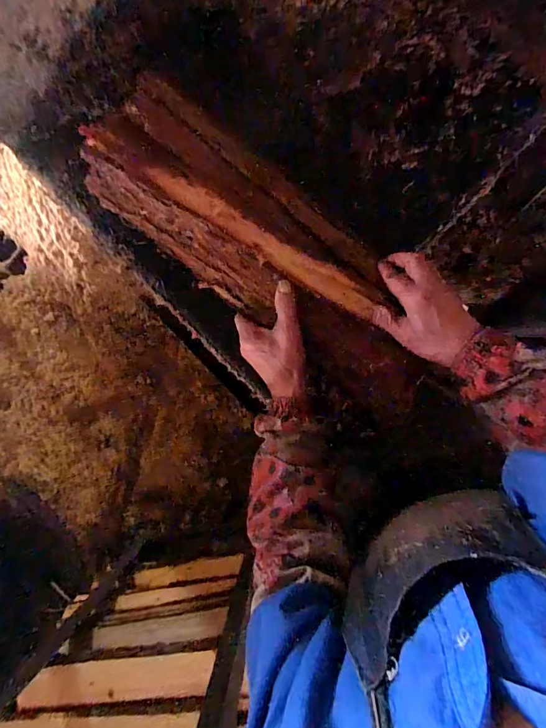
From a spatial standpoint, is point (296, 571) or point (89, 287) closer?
point (296, 571)

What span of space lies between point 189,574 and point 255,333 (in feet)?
2.959

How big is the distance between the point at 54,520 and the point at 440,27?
170.9 centimetres

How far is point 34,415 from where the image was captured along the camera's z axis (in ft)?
4.630

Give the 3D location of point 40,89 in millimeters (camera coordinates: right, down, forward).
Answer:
(-316, -373, 535)

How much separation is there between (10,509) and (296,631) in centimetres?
147.4

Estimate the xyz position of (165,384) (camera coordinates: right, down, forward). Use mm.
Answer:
(-392, 74, 1437)

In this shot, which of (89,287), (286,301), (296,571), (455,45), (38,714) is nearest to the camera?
(296,571)

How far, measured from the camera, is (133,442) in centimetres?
142.5

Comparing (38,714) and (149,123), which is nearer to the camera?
(149,123)

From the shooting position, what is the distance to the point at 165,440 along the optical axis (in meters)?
1.431

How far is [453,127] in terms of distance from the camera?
1.705 ft

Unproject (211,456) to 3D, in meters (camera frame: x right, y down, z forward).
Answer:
(-0.224, 0.334, 1.425)

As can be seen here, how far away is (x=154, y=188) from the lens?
0.485 metres

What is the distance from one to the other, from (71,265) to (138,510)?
85.5 cm

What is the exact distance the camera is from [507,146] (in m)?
0.526

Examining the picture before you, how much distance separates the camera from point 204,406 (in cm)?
144.6

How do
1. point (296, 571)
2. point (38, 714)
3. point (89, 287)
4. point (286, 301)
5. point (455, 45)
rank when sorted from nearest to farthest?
point (296, 571)
point (286, 301)
point (455, 45)
point (38, 714)
point (89, 287)

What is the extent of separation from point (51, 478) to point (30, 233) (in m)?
0.858

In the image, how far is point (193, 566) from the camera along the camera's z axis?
3.675 feet

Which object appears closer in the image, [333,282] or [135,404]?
[333,282]

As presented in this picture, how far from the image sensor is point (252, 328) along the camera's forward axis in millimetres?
478

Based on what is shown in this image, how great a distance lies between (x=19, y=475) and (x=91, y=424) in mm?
320
